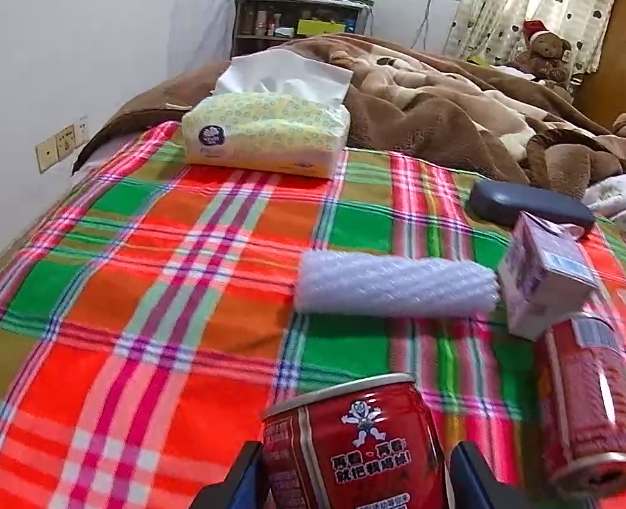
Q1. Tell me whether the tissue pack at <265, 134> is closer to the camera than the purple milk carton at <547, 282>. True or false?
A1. False.

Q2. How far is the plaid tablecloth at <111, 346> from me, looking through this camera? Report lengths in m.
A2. 0.18

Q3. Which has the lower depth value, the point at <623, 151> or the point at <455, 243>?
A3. point at <455, 243>

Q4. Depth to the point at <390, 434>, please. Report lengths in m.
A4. 0.08

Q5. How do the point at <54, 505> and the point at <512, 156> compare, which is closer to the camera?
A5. point at <54, 505>

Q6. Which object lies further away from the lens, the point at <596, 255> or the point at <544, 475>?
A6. point at <596, 255>

